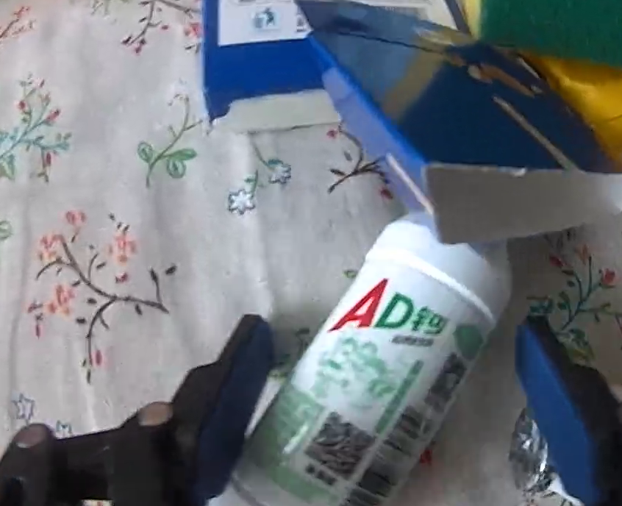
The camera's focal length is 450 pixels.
Is there a torn blue box in view? True or false?
Answer:
True.
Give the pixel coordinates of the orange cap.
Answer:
There isn't an orange cap in this view.
Need the closer of the flowered tablecloth at column 42, row 205 and pixel column 467, row 316 to the camera. Reply in plain English.
Answer:
Of the flowered tablecloth at column 42, row 205 and pixel column 467, row 316, the camera is closer to pixel column 467, row 316.
